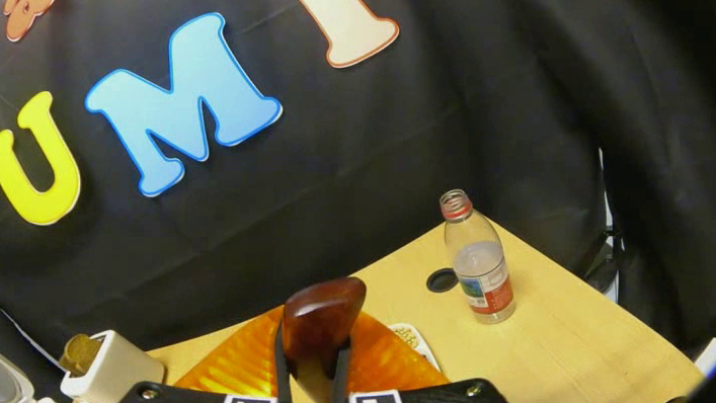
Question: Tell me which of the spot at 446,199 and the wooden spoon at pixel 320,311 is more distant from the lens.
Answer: Farther: the spot at 446,199

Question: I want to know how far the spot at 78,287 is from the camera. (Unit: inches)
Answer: Roughly 23.5 in.

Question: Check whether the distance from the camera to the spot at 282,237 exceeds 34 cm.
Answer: Yes

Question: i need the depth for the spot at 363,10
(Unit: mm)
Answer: Estimated at 565 mm.

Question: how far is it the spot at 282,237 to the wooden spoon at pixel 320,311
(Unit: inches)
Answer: Around 24.3 in.

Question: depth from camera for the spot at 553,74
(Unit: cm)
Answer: Close to 53.7 cm.

